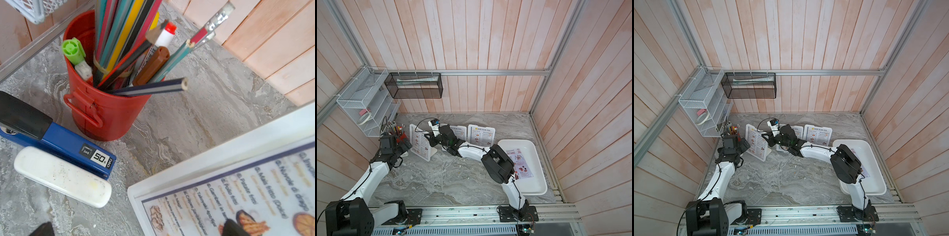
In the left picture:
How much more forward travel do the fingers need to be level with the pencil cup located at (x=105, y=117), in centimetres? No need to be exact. Roughly 10 cm ahead of the tips.
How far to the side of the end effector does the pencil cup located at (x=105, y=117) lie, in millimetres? I'd say 32 mm to the left.
